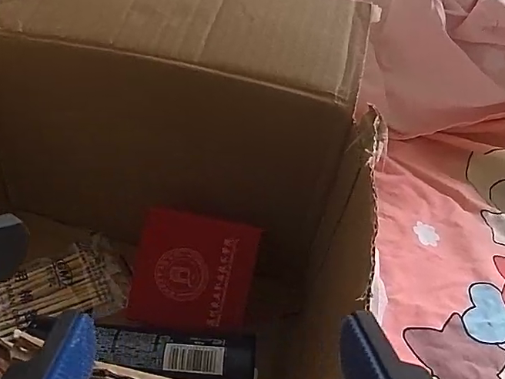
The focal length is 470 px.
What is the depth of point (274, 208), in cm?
28.5
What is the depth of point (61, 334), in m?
0.10
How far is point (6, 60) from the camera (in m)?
0.26
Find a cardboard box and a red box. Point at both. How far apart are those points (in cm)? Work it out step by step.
Cardboard box: pixel (118, 85), depth: about 25.7 cm
Red box: pixel (195, 263), depth: about 27.0 cm
Difference in the image plane: about 11.0 cm
Depth difference = 27.0 - 25.7 = 1.3 cm
Distance = sqrt(difference in the image plane^2 + depth difference^2) = sqrt(11.0^2 + 1.3^2) = 11.1 cm
